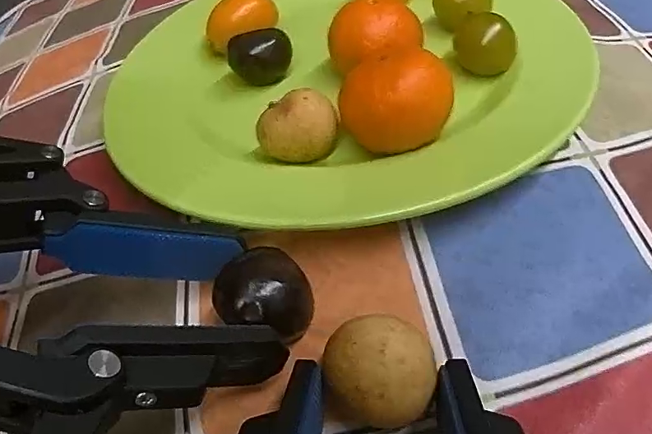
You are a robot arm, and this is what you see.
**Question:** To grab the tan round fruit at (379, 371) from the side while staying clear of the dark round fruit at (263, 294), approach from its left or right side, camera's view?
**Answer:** Right

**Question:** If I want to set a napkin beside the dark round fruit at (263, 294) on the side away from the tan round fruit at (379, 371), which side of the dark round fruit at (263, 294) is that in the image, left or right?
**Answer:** Left

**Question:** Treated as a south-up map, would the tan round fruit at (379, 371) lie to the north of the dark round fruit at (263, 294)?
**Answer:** Yes

